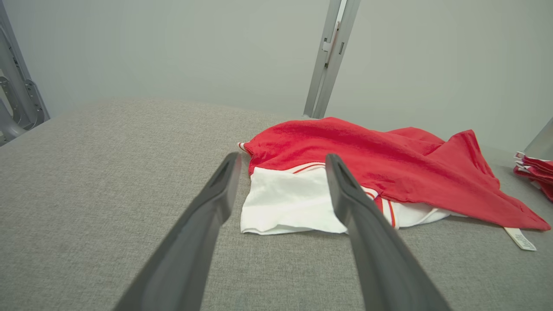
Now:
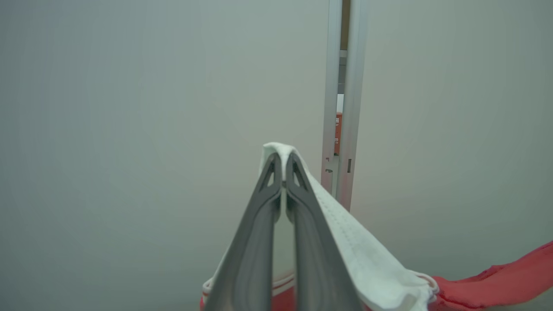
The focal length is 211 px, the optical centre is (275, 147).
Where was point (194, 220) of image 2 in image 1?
[217, 68]
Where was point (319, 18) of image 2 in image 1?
out of view
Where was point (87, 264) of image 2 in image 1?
[139, 90]
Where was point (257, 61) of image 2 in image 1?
out of view
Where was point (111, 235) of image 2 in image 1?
[157, 70]
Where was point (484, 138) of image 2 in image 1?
[459, 43]
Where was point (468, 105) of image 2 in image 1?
[454, 9]
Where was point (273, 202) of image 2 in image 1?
on the gripper
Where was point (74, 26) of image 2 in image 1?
out of view
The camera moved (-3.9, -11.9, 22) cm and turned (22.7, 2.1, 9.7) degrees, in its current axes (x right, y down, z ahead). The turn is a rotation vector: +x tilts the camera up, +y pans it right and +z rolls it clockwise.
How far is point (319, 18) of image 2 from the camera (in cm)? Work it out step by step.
Same point in image 1: out of view, so can't triangulate
Depth by eye ~ 44.7 cm
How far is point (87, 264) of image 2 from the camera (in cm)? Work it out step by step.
Same point in image 1: (139, 90)
Lens distortion: too large to triangulate
Depth by eye ~ 49.9 cm
